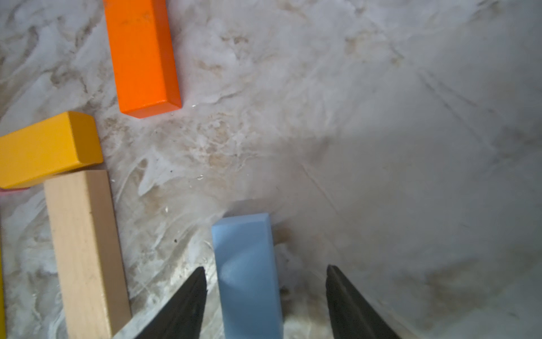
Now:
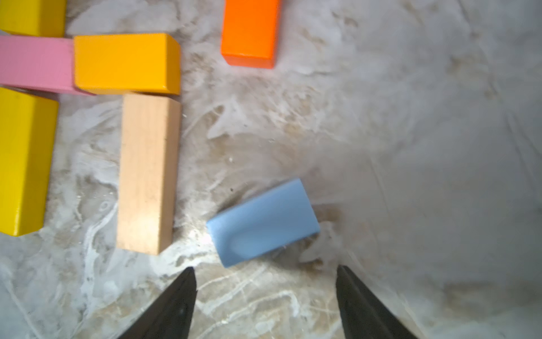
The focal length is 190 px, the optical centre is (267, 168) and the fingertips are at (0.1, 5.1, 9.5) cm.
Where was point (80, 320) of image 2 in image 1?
out of view
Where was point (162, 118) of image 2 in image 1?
[83, 192]
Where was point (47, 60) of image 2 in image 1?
out of view
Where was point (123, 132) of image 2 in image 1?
[51, 218]
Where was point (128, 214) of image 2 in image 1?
[73, 302]
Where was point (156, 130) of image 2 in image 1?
[80, 206]
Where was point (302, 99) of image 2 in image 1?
[217, 127]
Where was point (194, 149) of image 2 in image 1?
[130, 211]
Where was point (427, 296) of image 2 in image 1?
[412, 295]
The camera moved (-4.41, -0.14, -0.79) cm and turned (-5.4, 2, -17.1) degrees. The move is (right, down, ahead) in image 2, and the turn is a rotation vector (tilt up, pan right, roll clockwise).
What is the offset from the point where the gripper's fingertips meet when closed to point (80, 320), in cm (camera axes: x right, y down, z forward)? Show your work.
In image 1: out of view, so can't triangulate
Depth ≈ 14.5 cm
Right of the camera ≈ -14.2 cm
Down from the camera ≈ 10.9 cm
Offset = (right, down, depth) - fingertips = (-14.2, 10.9, 14.5) - (0.1, 5.1, 9.5) = (-14.3, 5.8, 5.0) cm
If I closed now, would that point be between the fingertips? no
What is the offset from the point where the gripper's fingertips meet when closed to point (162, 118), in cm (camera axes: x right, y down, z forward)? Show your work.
In image 1: (83, 192)
Lens distortion: small
Without the rotation = (83, 192) rotated by (5.4, -2, 17.1) degrees = (72, 116)
Parallax in x = 72 - 162 = -90 px
Pixels from centre = 72 - 267 = -195 px
Depth = (focal length * move right - pixels from centre * move ahead) / parallax = (190 * (-4.41) - (-195) * (-0.79)) / (-90) = (-837.9 - 154.05) / (-90) = -991.95 / (-90) = 11.0 cm
Right of the camera ≈ -6.0 cm
Down from the camera ≈ -2.7 cm
Offset = (right, down, depth) - fingertips = (-6.0, -2.7, 11.0) - (0.1, 5.1, 9.5) = (-6.1, -7.8, 1.5) cm
If I closed now, would that point be between the fingertips? no
